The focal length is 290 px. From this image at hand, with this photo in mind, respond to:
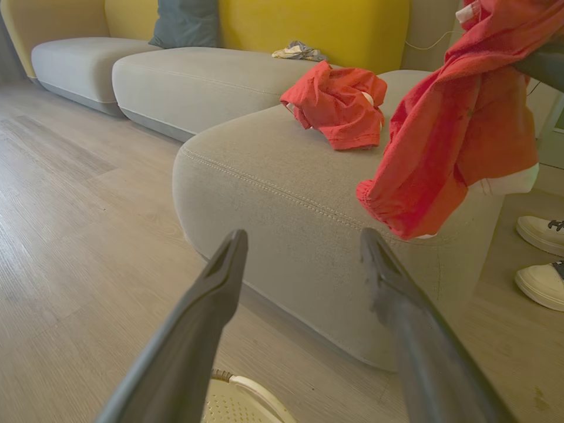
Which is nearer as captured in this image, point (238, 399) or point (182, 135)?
point (238, 399)

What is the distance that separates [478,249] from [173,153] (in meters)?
1.252

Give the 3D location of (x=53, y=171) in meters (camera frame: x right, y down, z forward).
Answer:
(-0.910, -0.161, 1.216)

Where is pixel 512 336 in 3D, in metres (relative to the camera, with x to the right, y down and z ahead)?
(0.498, 0.274, 0.574)

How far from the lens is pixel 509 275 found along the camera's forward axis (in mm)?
710

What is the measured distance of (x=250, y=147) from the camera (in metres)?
0.500

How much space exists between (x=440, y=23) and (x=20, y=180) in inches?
72.79

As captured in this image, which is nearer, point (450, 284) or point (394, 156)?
point (394, 156)

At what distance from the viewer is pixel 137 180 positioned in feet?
3.739

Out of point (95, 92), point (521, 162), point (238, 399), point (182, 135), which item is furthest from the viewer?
point (95, 92)

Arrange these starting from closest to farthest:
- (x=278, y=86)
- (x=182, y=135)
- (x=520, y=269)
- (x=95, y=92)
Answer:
(x=520, y=269) < (x=278, y=86) < (x=182, y=135) < (x=95, y=92)

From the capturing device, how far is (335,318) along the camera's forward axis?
428 mm

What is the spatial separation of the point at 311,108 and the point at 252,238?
0.230 m

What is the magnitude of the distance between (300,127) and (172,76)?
2.838 feet

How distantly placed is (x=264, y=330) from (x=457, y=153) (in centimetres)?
53.0

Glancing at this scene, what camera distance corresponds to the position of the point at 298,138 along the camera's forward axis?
49.8 cm

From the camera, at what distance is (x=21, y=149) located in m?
1.402

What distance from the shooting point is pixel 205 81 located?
3.447ft

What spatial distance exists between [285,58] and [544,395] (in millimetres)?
1309

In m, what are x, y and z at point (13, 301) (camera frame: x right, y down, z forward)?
(-0.614, 0.207, 0.703)

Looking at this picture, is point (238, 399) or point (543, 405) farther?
point (543, 405)

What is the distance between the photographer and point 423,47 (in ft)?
4.149

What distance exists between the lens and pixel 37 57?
1.984 m
